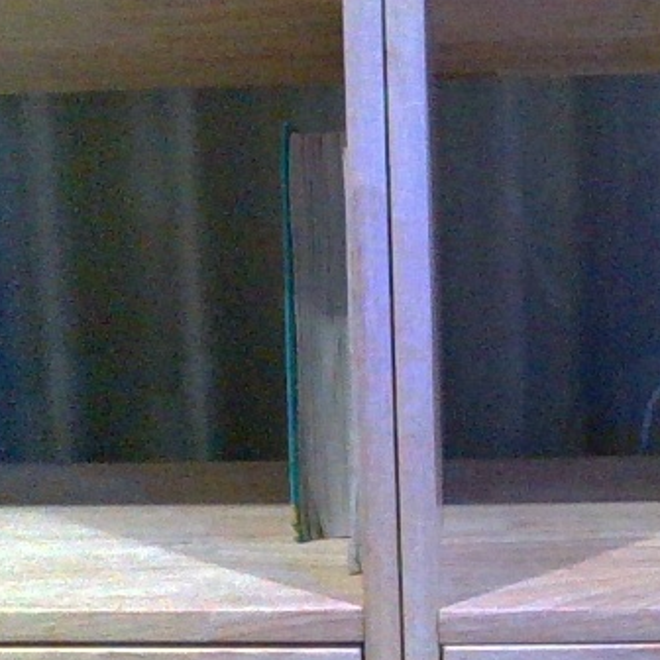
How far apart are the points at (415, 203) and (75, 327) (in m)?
0.528
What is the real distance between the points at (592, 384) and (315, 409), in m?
0.487
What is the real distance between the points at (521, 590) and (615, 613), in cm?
4.8
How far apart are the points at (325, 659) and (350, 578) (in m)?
0.042
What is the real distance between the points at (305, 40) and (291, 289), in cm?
15.2
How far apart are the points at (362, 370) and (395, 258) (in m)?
0.059
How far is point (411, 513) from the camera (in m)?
0.375
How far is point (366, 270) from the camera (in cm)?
36.7
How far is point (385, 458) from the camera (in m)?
0.376
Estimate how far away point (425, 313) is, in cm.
37.2
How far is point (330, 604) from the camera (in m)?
0.387
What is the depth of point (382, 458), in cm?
37.7
